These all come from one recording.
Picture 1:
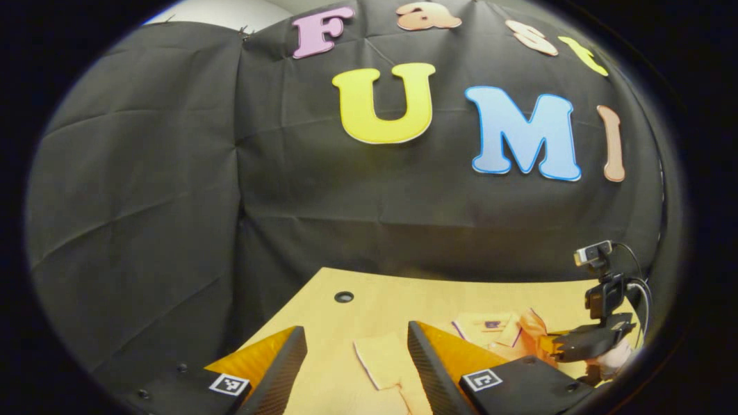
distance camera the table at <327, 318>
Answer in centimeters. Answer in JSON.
{"estimate_cm": 49.3}
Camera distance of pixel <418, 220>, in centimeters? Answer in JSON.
{"estimate_cm": 67.2}
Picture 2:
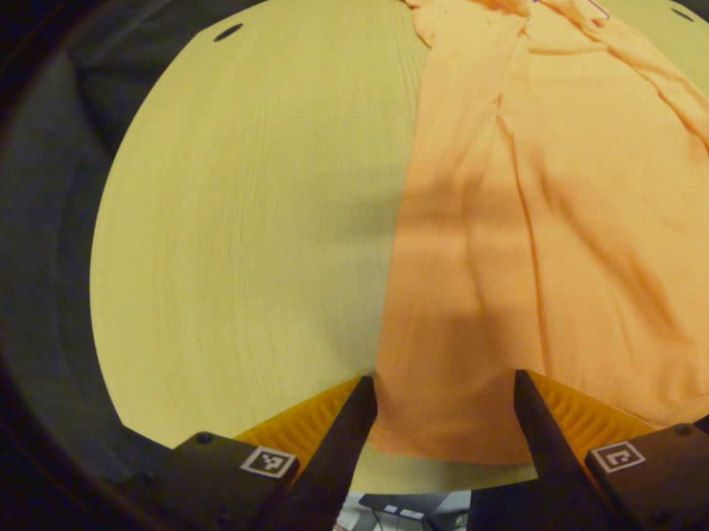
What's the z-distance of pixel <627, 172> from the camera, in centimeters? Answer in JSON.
{"estimate_cm": 11.0}
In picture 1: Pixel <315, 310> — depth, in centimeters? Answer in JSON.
{"estimate_cm": 52.5}
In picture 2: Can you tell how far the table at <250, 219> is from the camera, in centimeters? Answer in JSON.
{"estimate_cm": 18.6}
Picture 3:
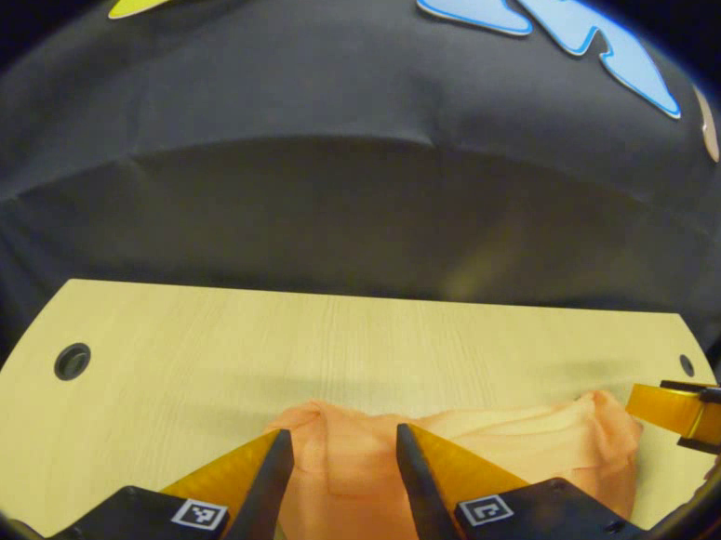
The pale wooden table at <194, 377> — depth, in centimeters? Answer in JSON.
{"estimate_cm": 22.4}
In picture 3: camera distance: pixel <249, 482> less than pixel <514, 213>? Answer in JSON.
{"estimate": true}
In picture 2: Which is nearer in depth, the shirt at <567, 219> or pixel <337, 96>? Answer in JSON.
{"estimate": "shirt at <567, 219>"}
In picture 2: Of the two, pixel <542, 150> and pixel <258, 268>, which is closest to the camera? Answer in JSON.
{"estimate": "pixel <542, 150>"}
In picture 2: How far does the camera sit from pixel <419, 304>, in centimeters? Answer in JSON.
{"estimate_cm": 14.2}
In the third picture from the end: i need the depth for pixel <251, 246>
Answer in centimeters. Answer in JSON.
{"estimate_cm": 91.9}
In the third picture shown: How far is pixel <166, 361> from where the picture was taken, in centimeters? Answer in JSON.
{"estimate_cm": 23.4}
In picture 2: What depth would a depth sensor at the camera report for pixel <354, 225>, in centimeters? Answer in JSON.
{"estimate_cm": 16.1}
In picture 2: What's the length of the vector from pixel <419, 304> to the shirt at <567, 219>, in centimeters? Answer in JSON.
{"estimate_cm": 8.8}
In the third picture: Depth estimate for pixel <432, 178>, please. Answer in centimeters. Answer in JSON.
{"estimate_cm": 28.7}
